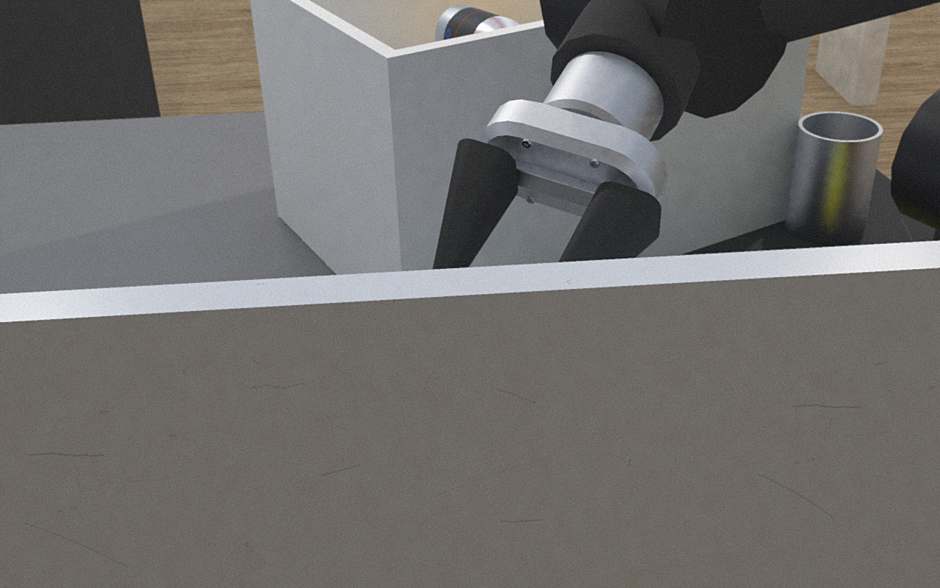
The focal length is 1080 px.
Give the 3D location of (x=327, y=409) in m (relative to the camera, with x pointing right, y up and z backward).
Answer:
(-0.054, -0.043, -0.408)

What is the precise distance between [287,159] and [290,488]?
0.547 meters

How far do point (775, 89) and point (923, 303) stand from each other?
52.0 centimetres

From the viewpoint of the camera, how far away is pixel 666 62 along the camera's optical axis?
20.60 inches

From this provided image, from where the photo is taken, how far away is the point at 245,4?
200.09 inches

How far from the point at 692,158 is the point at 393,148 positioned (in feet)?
0.895

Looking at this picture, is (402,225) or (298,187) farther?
(298,187)

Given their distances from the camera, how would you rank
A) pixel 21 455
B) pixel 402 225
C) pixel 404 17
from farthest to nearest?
1. pixel 404 17
2. pixel 402 225
3. pixel 21 455

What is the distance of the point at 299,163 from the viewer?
90.5 cm

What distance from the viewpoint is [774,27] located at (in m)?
0.561

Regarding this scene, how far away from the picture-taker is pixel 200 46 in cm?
453.7

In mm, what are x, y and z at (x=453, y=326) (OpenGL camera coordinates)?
(-6, -12, -393)

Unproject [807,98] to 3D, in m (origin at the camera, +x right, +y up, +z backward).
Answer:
(1.195, 0.693, -3.837)

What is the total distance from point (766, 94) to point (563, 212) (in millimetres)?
206

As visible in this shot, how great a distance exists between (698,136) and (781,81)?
0.090 meters

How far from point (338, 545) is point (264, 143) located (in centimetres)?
77.5

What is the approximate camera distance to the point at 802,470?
1.442ft

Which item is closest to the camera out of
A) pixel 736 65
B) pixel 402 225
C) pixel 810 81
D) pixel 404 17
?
pixel 736 65

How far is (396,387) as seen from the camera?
1.329ft

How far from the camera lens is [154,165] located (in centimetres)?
111.2

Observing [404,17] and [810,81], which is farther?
[810,81]

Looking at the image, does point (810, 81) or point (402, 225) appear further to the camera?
point (810, 81)

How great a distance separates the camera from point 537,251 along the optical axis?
831mm
